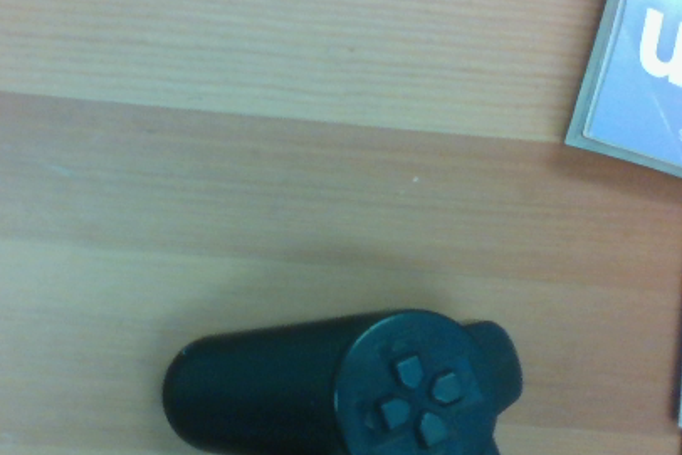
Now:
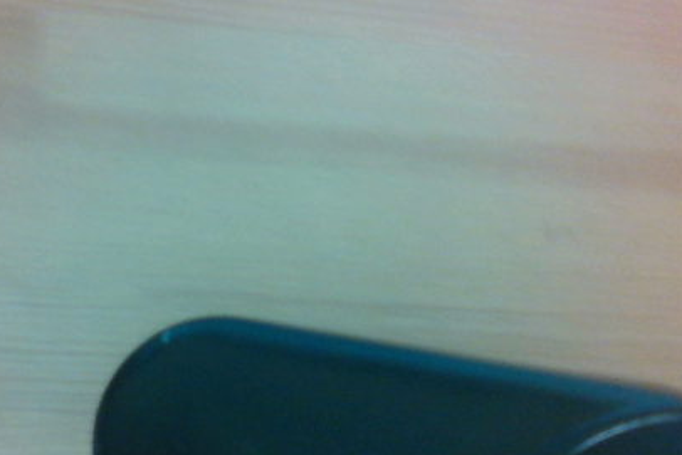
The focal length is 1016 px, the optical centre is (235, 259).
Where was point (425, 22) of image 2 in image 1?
out of view
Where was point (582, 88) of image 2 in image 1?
out of view
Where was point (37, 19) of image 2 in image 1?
out of view
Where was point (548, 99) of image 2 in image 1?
out of view
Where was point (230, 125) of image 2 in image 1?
out of view
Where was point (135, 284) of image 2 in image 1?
out of view
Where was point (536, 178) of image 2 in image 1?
out of view
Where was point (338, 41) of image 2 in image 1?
out of view
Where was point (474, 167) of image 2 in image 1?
out of view
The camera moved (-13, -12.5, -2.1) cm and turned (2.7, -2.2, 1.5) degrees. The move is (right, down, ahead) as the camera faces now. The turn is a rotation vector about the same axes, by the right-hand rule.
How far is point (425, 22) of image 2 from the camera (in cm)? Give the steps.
In image 1: out of view, so can't triangulate
Estimated depth ≈ 30.4 cm
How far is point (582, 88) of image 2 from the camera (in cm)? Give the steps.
In image 1: out of view, so can't triangulate
Estimated depth ≈ 30.8 cm
